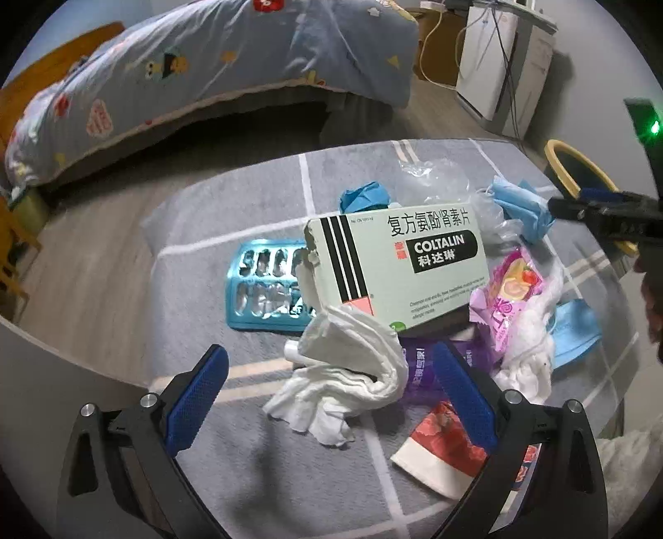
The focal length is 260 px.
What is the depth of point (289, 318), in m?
0.167
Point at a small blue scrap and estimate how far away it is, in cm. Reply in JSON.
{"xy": [371, 195], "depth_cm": 17.2}
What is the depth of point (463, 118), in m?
0.838
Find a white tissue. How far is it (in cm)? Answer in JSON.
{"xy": [344, 337], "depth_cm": 11.1}
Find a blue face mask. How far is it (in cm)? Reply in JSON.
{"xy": [519, 201], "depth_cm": 19.5}
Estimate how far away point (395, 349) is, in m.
0.111
